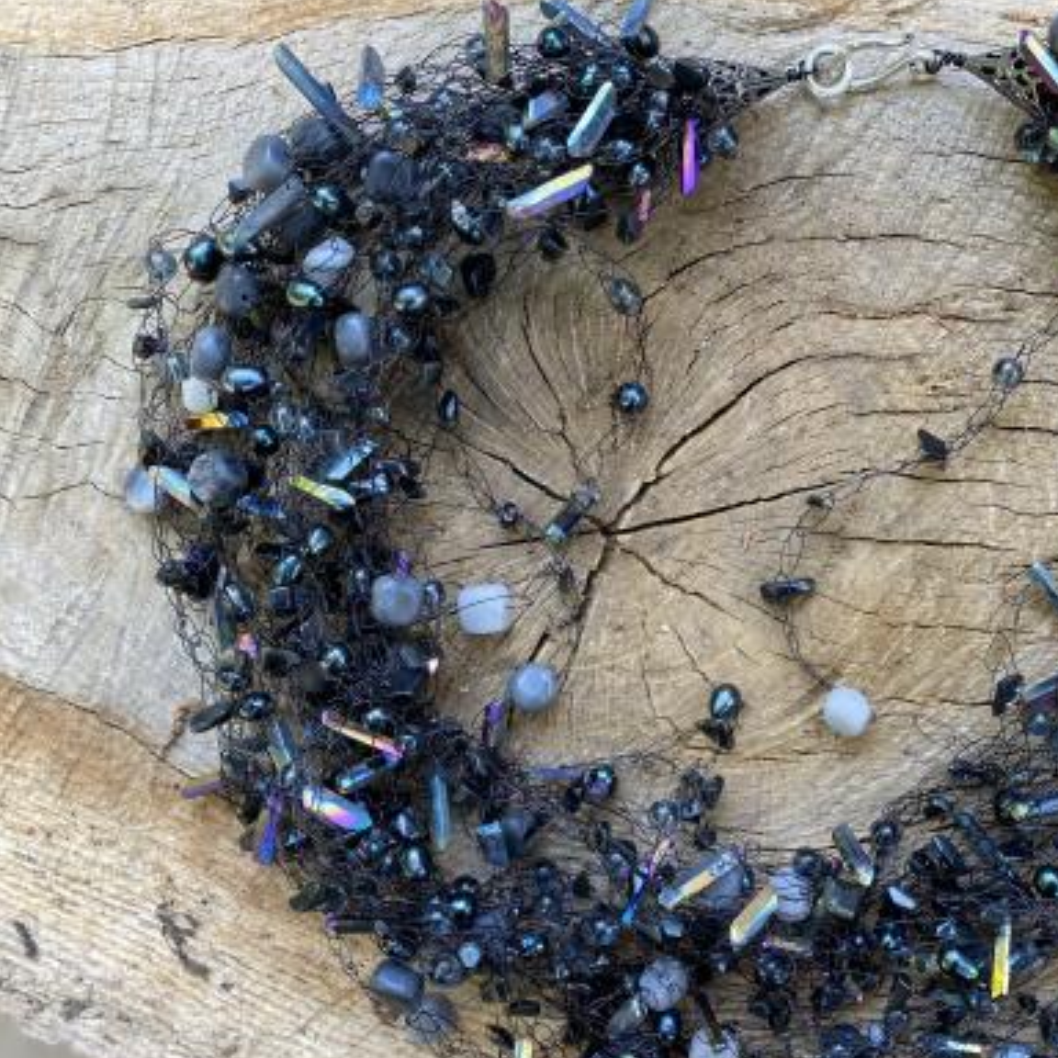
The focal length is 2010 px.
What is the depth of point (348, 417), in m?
0.332
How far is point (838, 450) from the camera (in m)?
0.343
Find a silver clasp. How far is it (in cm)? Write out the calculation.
Pixel: (844, 73)
Opposite edges: (805, 75), (935, 56)
Size in the image = sqrt((935 - 805)^2 + (75 - 56)^2) = 131 px
Real size: about 2.2 cm
Distance from the camera = focal length * real size / size in the image = 2010 * 2.2 / 131 = 33.8 cm
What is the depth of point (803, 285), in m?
0.343
